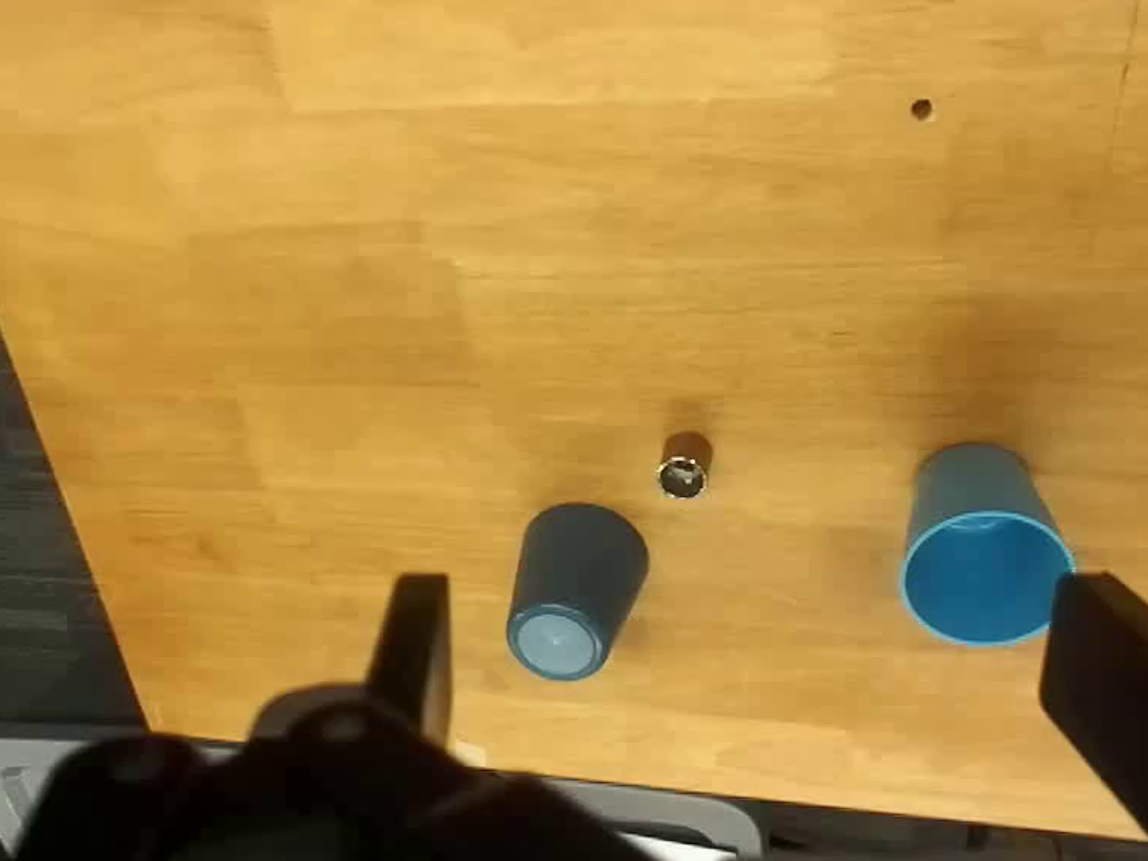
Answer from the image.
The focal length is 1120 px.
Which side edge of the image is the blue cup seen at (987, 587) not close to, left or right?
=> left
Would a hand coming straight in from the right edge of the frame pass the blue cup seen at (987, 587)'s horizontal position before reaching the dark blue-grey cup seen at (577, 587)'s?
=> yes
